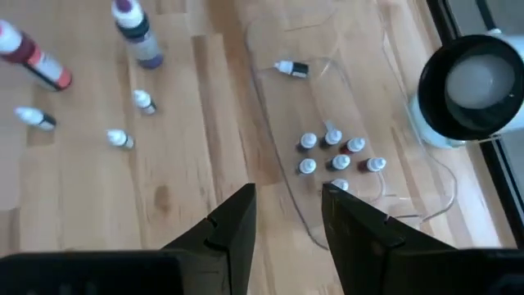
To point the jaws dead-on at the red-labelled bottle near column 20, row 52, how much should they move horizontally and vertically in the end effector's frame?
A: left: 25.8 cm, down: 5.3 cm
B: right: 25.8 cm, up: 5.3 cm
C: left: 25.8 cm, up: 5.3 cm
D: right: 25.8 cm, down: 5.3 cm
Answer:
C
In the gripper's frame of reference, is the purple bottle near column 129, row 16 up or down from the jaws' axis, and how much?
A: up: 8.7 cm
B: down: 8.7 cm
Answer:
A
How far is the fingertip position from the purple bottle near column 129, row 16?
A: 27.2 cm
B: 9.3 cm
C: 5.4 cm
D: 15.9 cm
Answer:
A
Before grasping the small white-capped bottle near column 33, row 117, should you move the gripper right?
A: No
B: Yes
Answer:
A
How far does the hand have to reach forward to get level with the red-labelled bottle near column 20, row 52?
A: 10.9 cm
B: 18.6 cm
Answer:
B
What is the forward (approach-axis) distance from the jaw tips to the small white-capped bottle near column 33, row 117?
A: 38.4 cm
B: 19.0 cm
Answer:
B
